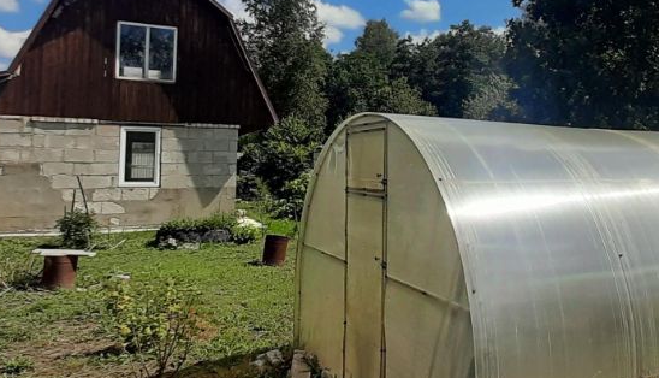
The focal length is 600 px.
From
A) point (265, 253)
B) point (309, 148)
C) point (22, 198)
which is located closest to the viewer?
point (265, 253)

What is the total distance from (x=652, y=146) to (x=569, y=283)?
6.99ft

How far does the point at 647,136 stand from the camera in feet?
16.6

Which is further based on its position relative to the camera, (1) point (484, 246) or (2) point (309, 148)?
(2) point (309, 148)

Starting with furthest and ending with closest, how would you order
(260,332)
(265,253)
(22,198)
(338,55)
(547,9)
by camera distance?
(338,55)
(547,9)
(22,198)
(265,253)
(260,332)

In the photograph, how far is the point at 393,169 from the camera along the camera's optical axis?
4141mm

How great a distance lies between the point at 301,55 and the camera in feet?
101

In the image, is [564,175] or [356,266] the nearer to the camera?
[564,175]

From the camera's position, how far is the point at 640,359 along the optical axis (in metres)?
3.42

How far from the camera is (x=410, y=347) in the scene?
3.88 m

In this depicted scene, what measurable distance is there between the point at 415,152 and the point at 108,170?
1324 cm

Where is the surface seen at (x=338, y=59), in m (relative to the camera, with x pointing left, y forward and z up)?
(-1.05, 44.27, 9.60)

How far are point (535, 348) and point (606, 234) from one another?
1.00 metres

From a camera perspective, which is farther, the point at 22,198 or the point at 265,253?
the point at 22,198

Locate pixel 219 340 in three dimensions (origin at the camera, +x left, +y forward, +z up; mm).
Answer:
(1071, 6868, -1582)

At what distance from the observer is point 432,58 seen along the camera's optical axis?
4851cm

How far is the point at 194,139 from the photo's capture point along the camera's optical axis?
16433 mm

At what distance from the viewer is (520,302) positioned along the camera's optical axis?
319 centimetres

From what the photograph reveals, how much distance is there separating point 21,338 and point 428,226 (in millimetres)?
5455

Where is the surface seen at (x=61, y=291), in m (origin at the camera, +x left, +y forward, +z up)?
(3.60, 9.50, -1.40)

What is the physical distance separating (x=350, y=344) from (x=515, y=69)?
62.2ft

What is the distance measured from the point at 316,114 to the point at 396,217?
88.7 ft

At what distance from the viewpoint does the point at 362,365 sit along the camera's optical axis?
4.76m
